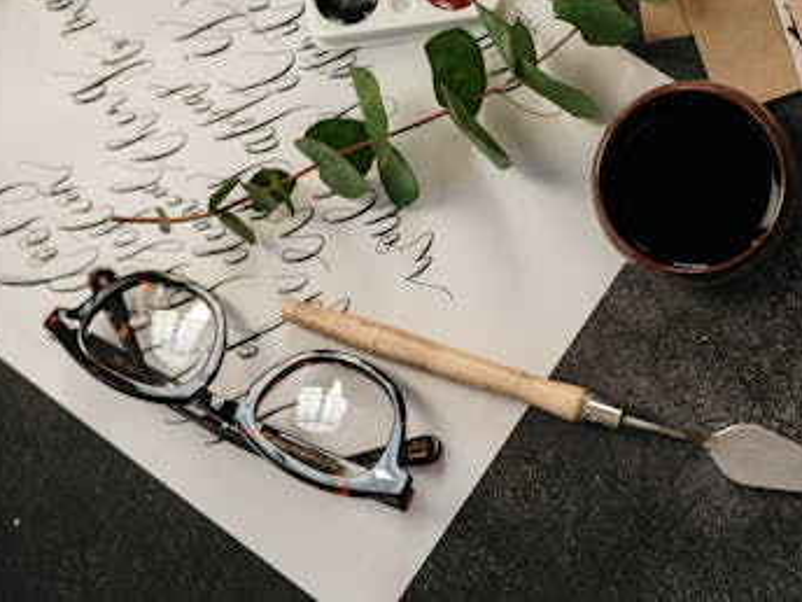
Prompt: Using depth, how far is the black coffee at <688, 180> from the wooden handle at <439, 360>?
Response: 10.8 centimeters

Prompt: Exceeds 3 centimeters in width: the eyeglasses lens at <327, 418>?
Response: yep

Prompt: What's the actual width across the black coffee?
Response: 6.0 centimeters

